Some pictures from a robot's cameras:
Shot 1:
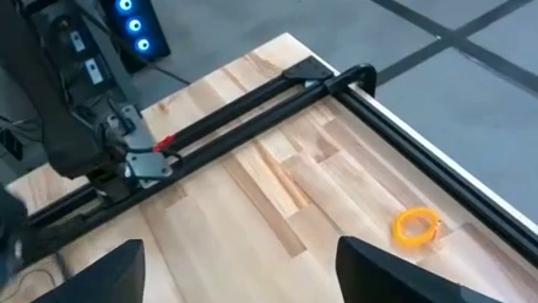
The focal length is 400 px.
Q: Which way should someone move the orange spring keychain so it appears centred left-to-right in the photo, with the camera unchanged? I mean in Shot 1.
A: left
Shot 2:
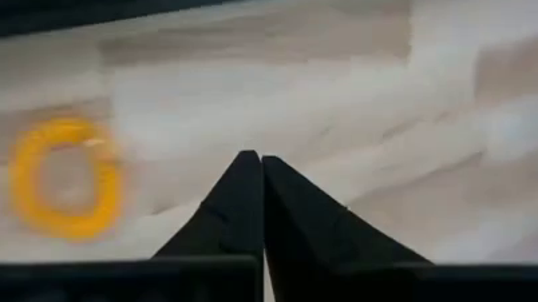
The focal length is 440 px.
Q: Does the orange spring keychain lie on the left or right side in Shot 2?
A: left
